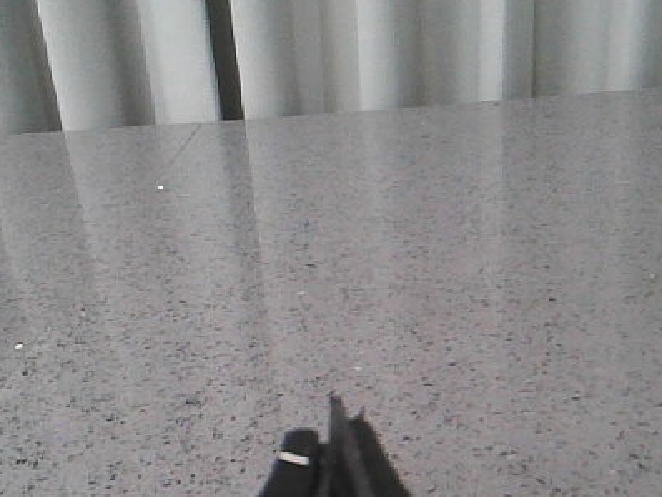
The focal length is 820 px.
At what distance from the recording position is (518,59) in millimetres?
740

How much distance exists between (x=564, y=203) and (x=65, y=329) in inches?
11.43

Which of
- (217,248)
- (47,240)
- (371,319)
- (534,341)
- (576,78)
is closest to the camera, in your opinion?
(534,341)

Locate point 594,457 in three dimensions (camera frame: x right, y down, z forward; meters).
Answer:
(0.085, 0.067, 0.264)

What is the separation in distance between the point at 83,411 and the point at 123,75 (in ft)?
1.78

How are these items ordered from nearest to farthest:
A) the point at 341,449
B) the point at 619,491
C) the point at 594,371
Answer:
1. the point at 341,449
2. the point at 619,491
3. the point at 594,371

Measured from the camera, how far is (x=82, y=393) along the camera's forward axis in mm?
326

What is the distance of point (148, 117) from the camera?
80.4cm

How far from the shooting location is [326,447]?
0.10 metres

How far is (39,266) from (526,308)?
26.8 centimetres

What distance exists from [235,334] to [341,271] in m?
0.08

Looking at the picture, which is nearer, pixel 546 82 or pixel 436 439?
pixel 436 439

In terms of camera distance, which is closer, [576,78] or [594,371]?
[594,371]

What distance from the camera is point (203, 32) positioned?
754 millimetres

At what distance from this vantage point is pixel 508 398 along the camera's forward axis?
0.30m

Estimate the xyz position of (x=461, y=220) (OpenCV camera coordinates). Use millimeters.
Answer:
(75, -16, 474)

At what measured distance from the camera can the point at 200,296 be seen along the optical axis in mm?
404

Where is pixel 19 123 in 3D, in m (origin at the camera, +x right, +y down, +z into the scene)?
(-0.303, -0.121, 0.797)

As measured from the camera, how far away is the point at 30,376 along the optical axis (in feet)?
1.12

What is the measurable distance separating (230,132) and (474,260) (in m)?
0.35

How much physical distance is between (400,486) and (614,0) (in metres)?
0.72

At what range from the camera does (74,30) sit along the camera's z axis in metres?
0.76

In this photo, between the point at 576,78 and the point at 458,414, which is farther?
the point at 576,78
